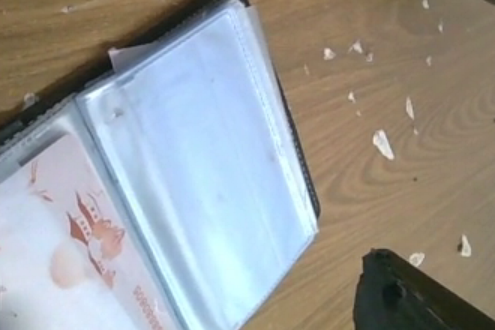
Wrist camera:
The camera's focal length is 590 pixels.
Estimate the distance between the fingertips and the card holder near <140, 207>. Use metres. About 0.074 m
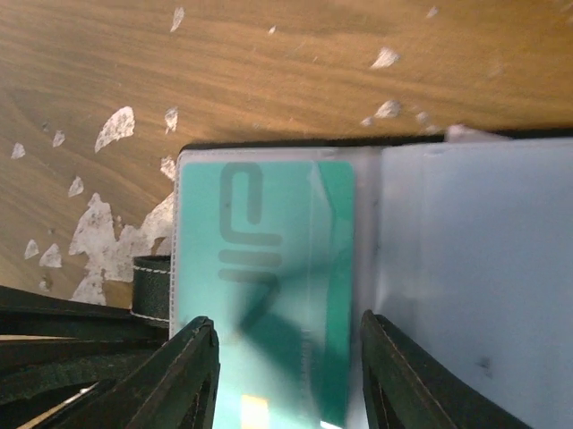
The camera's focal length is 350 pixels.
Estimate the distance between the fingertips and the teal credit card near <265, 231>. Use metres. About 0.030 m
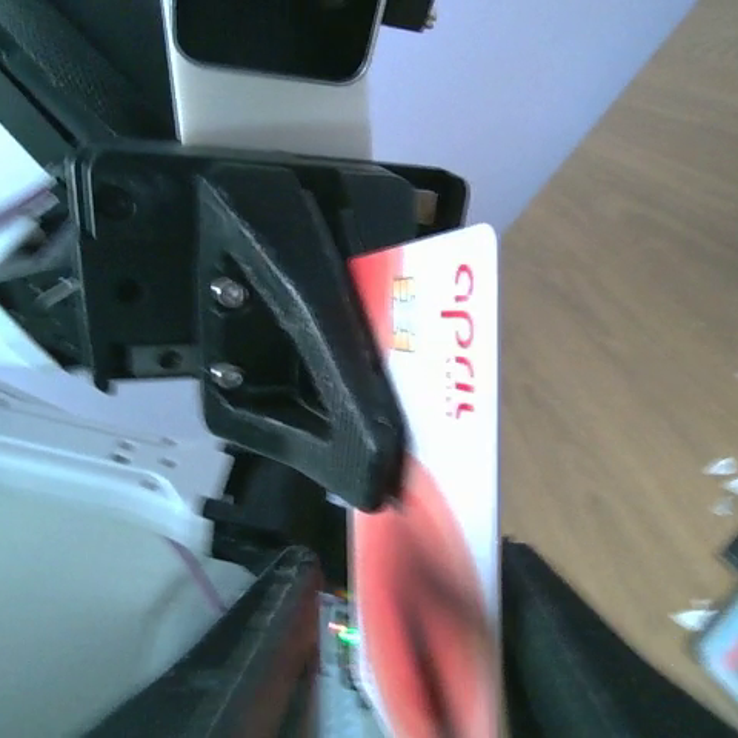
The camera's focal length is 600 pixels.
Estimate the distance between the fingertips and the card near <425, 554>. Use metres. About 0.011 m
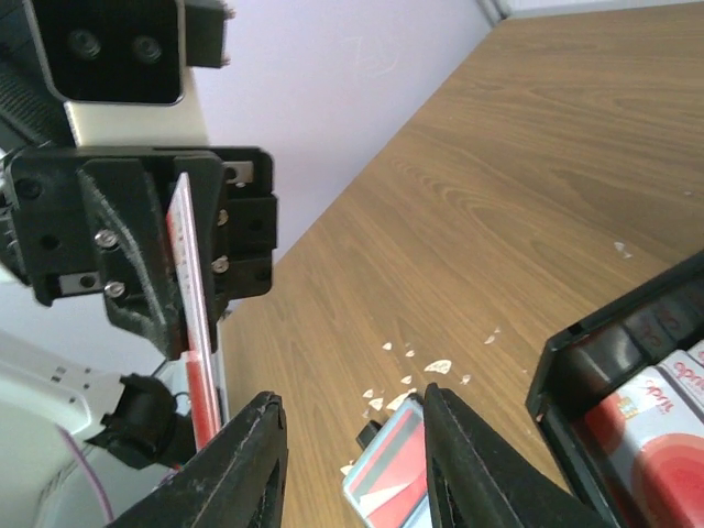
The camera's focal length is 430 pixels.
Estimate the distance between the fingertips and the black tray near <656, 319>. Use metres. About 0.214 m
